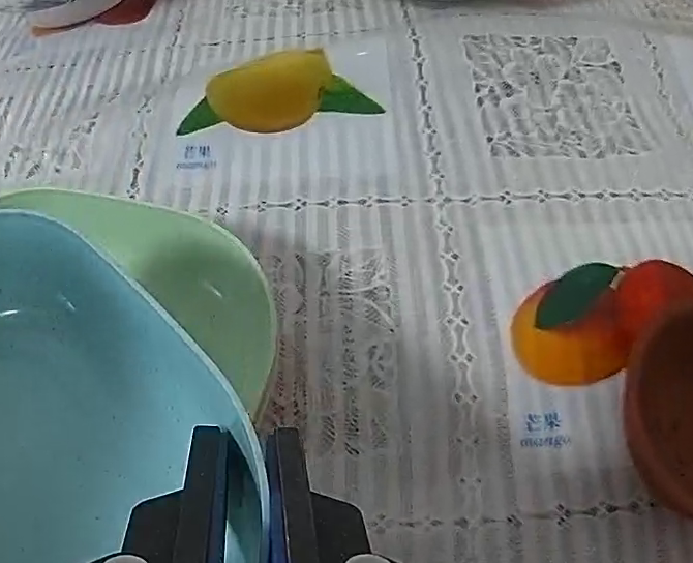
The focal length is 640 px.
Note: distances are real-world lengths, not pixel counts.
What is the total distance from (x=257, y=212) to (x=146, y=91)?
0.335 ft

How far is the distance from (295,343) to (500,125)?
0.13 meters

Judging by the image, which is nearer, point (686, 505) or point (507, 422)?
point (686, 505)

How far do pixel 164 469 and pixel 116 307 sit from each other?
37mm

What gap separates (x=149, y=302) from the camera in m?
0.12

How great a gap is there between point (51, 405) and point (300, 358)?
0.286 feet

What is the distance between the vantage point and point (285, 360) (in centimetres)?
20.6

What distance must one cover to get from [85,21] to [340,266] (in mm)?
247

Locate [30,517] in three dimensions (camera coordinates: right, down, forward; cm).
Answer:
(-7.2, 5.6, 12.8)

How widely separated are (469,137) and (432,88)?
0.104ft

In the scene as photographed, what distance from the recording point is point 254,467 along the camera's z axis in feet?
0.34

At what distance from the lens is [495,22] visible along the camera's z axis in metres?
0.30

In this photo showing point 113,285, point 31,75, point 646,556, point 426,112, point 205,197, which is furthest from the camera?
point 31,75

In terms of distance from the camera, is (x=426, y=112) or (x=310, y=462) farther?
(x=426, y=112)

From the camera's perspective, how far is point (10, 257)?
0.15 m

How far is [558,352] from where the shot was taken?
204 millimetres

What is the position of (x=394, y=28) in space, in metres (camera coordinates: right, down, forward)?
(0.027, -0.125, 0.302)

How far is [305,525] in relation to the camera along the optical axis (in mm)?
85

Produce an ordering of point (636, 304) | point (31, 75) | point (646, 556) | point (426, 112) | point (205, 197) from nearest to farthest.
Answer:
point (646, 556) < point (636, 304) < point (205, 197) < point (426, 112) < point (31, 75)

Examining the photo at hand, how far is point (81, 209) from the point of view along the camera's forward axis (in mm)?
196

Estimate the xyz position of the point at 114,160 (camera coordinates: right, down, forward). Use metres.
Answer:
(-0.100, -0.053, 0.261)

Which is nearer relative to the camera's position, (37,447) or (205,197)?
(37,447)

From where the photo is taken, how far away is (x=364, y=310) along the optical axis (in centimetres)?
21.5
